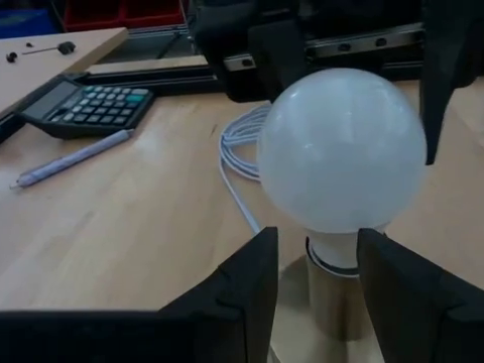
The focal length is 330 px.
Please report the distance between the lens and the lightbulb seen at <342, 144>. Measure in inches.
It's about 3.8 in away.
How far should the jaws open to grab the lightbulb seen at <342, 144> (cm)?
5.5 cm or so.
